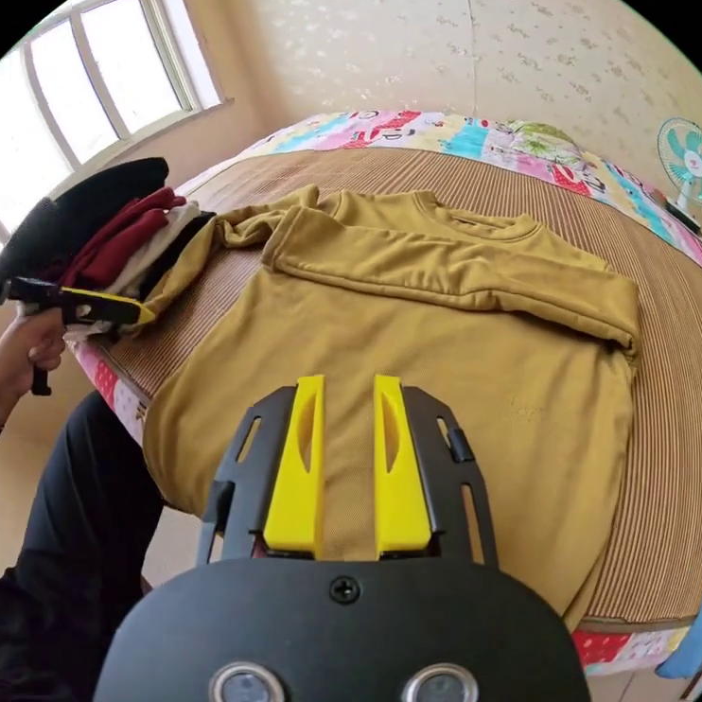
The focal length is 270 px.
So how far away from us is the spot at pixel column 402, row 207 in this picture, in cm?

35.4 centimetres

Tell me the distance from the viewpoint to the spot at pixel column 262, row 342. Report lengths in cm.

23.6 centimetres

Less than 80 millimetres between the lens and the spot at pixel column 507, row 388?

No

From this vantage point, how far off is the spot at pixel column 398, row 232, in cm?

29.8 centimetres

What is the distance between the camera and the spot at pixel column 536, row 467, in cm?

14.6 centimetres

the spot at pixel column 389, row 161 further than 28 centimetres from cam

Yes

